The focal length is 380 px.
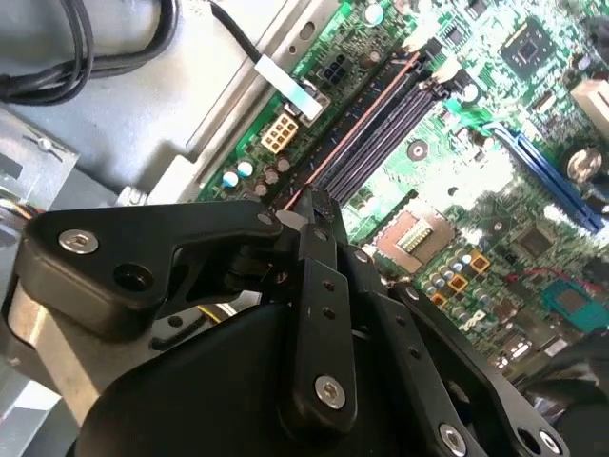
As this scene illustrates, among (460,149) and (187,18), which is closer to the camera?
(187,18)

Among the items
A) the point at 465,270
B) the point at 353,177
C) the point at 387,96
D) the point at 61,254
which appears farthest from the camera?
the point at 465,270

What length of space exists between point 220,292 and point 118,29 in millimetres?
161

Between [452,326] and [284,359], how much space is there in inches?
2.36

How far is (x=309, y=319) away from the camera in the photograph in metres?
0.077

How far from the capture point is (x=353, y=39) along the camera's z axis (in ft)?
0.601

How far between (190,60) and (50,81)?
0.066 metres

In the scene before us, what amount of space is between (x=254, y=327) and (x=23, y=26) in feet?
0.664

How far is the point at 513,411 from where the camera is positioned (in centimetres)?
8.2

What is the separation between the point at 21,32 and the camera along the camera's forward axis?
18.3cm

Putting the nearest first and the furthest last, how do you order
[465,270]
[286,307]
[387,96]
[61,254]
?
[61,254]
[286,307]
[387,96]
[465,270]

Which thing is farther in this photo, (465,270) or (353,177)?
(465,270)

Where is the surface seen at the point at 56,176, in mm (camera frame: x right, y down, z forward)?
(-106, -22, 160)

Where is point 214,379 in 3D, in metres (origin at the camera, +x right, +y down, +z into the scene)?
(-0.015, 0.026, 0.063)

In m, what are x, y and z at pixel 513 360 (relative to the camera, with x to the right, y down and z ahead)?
(0.154, 0.097, 0.273)

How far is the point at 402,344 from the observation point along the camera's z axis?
0.272 feet

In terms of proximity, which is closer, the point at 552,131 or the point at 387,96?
the point at 387,96

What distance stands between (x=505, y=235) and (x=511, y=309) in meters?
0.061

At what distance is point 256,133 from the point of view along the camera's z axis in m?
0.199

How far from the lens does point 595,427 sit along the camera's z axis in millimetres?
186

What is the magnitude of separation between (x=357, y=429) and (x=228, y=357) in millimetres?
26

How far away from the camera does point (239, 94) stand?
8.05 inches

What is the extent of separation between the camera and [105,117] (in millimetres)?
206
